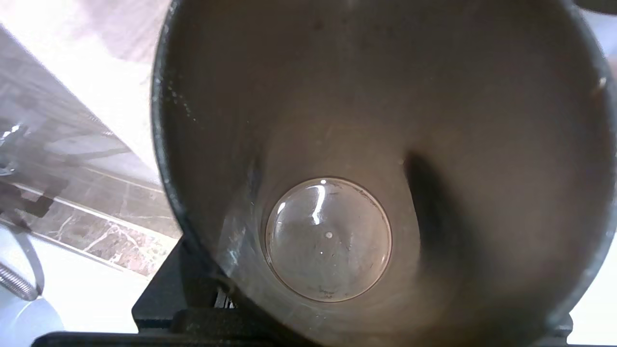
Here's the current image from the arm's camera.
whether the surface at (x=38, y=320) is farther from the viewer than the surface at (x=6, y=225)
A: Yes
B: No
B

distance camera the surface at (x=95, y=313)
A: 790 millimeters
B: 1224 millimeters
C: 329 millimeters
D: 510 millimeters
D

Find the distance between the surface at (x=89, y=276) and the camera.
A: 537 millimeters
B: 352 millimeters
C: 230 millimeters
A

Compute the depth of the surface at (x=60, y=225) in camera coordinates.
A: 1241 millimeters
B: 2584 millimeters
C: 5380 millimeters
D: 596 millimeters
D

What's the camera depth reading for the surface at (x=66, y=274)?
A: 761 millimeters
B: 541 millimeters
B

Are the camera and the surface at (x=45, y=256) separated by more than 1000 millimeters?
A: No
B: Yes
A

